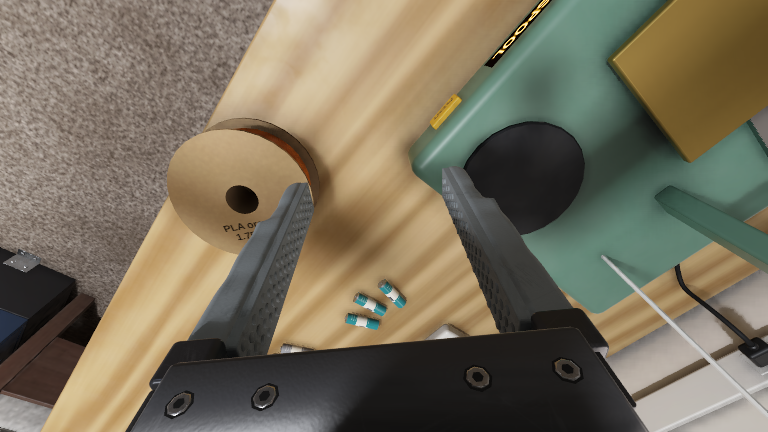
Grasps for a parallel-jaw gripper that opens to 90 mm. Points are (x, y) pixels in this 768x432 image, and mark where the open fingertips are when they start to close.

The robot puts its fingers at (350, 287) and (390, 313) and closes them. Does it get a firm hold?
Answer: Yes

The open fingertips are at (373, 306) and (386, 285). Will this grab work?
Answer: No

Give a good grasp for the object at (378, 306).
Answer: [[363, 311], [378, 290]]

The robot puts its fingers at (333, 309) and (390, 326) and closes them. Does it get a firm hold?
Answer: Yes

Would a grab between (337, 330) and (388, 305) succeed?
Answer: No

